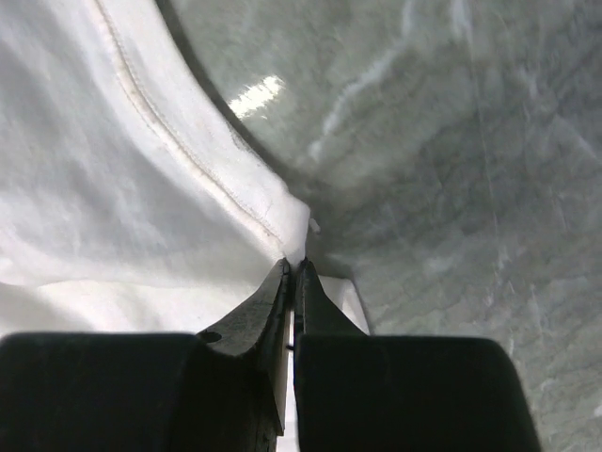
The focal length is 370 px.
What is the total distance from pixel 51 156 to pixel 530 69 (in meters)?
0.19

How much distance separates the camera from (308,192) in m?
0.15

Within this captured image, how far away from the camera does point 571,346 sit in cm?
15.6

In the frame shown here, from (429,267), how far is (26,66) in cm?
18.2

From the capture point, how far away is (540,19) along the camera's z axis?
0.364 ft

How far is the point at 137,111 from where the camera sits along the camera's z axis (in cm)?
14.4

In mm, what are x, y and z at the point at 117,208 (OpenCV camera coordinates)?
(-86, -7, 164)

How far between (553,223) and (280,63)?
11.6 cm

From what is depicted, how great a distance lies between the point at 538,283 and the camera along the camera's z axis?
147 millimetres

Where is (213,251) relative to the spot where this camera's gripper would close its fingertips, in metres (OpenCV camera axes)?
(-0.037, -0.006, 0.016)

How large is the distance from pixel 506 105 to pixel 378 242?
0.220 ft

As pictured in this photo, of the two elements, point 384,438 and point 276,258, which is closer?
point 384,438

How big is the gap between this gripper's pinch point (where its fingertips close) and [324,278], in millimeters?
20

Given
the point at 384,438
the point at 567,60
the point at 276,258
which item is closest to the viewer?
the point at 384,438

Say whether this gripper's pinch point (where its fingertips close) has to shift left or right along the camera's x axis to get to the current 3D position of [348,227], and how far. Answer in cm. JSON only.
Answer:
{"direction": "right", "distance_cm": 2.2}

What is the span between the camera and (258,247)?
160 millimetres

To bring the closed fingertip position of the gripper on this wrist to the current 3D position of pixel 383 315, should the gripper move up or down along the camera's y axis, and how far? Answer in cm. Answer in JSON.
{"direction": "down", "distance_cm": 2.3}

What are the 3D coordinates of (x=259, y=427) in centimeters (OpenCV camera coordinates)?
(-0.9, 3.7, 6.8)

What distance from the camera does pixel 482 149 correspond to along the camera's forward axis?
0.13 metres

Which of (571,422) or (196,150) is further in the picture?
(571,422)

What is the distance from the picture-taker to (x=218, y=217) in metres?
0.16

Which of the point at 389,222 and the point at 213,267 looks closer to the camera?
the point at 389,222

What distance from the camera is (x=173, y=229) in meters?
0.16

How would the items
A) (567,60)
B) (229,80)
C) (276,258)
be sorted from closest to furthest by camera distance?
1. (567,60)
2. (229,80)
3. (276,258)

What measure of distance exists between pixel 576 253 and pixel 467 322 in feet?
0.17

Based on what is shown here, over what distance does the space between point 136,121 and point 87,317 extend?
120mm

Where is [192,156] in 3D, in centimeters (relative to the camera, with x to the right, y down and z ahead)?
(-4.7, -2.7, 14.9)
